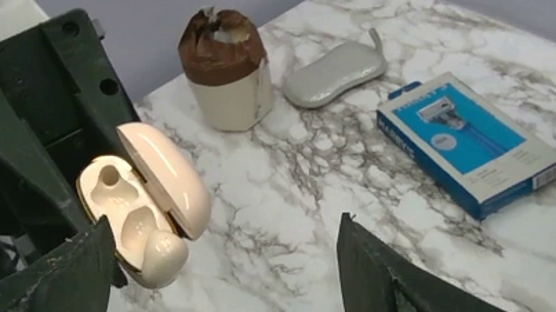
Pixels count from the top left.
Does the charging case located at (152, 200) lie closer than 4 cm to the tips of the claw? no
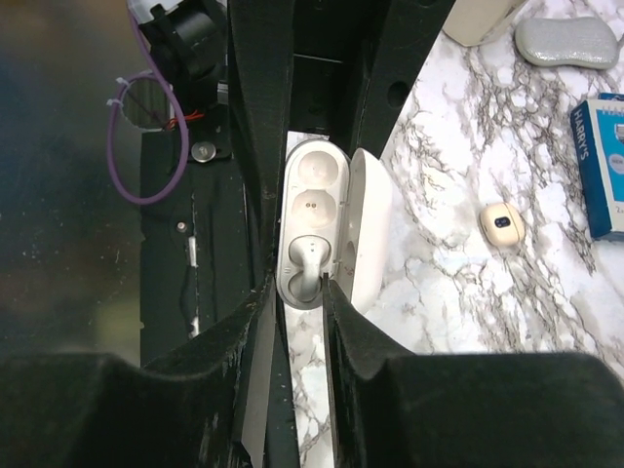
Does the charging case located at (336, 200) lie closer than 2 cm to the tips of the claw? no
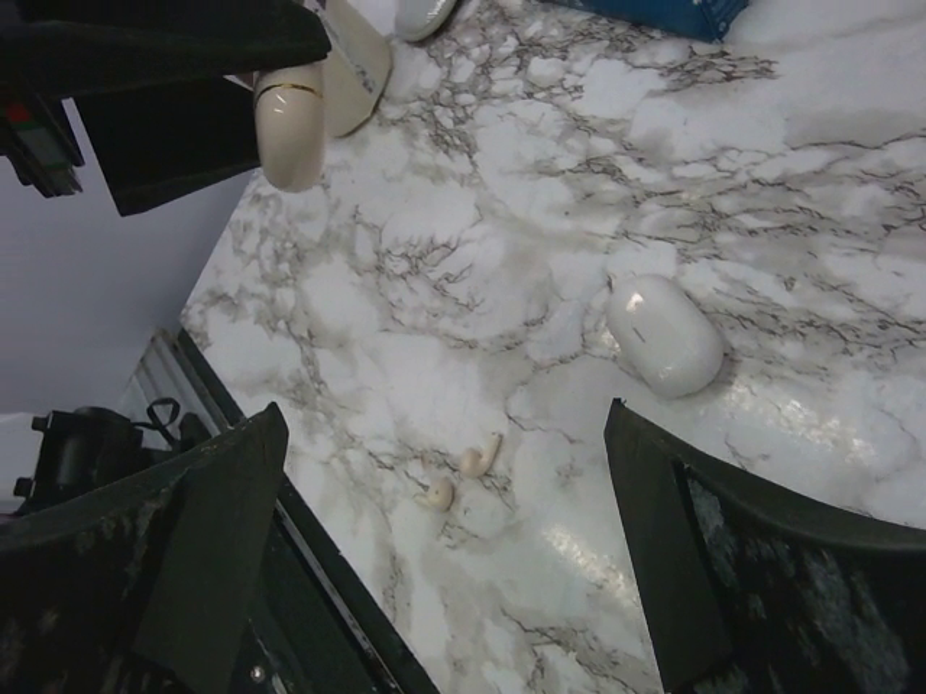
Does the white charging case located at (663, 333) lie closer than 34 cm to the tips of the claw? yes
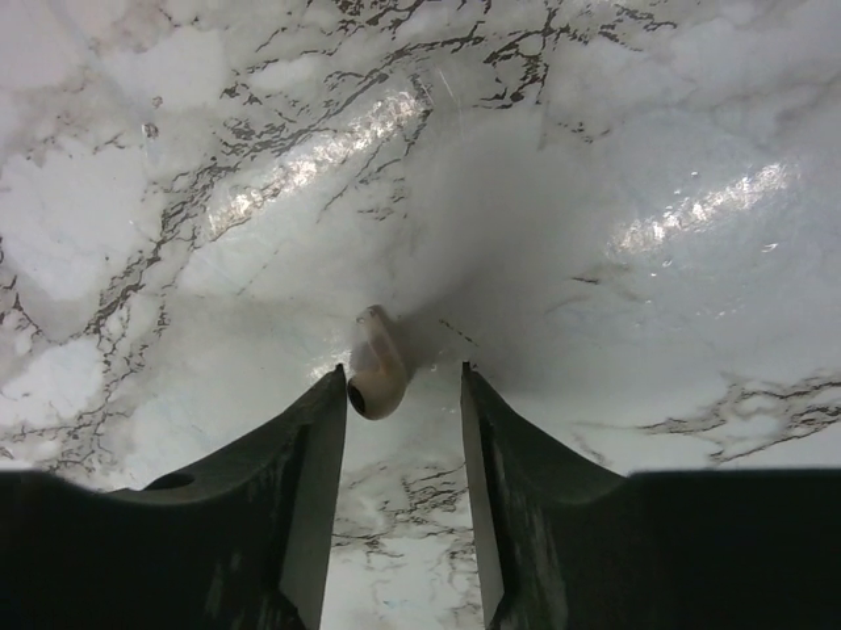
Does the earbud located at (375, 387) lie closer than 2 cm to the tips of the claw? yes
